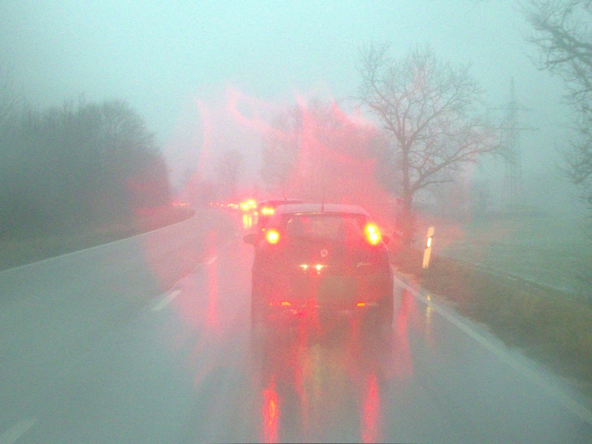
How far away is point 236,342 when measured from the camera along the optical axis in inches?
541

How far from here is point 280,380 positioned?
13532 mm

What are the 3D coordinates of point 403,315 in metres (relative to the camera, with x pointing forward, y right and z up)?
(13.83, 1.17, -1.01)

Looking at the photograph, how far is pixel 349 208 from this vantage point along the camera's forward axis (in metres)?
13.8

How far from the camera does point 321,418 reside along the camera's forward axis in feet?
44.9

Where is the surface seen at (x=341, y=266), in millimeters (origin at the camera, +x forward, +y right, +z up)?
(13760, 497, -478)

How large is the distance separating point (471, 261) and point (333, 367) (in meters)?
13.2

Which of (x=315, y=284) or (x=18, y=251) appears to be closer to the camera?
(x=315, y=284)

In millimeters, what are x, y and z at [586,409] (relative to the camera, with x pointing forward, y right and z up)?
(9242, 2118, -1359)

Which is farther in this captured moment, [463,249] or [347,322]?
[463,249]

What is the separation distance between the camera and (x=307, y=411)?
13681 mm

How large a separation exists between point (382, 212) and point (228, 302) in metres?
1.94

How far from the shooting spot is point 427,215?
1052 inches

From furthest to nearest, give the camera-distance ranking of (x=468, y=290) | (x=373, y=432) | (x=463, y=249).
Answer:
(x=463, y=249), (x=468, y=290), (x=373, y=432)

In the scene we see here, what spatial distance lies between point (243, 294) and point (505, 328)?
3377 mm

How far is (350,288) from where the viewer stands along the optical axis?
1379cm

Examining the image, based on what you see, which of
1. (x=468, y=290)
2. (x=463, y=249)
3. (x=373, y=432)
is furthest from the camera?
(x=463, y=249)

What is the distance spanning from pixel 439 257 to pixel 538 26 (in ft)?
17.9

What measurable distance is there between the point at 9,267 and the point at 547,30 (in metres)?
12.5

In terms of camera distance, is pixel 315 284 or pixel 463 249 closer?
pixel 315 284

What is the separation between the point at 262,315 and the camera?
1375 centimetres

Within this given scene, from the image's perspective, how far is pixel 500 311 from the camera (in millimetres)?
17324

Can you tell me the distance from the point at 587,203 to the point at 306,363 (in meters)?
14.7
